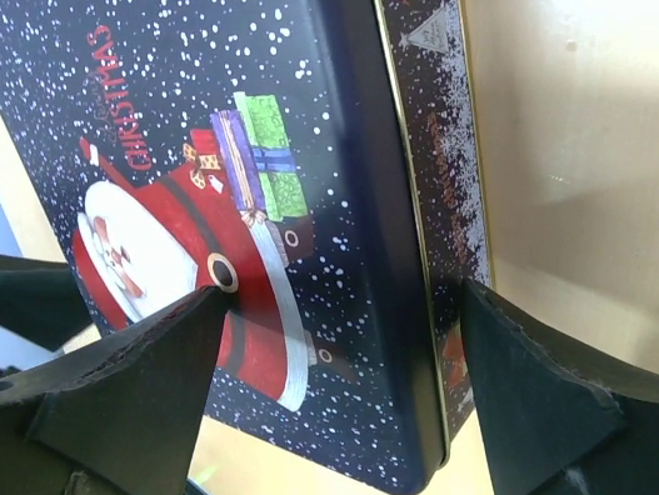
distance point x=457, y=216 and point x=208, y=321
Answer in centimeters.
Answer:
7.4 cm.
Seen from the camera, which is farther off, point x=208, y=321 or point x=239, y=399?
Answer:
Point x=239, y=399.
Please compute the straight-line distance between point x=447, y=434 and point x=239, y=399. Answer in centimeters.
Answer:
7.5 cm.
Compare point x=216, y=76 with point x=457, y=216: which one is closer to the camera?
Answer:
Point x=216, y=76.
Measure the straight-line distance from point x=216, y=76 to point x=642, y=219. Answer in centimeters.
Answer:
11.4 cm.
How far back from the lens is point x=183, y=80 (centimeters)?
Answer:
12.1 cm.
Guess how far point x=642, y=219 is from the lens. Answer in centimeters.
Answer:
12.6 cm.
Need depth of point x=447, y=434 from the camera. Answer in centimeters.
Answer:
14.6 cm.
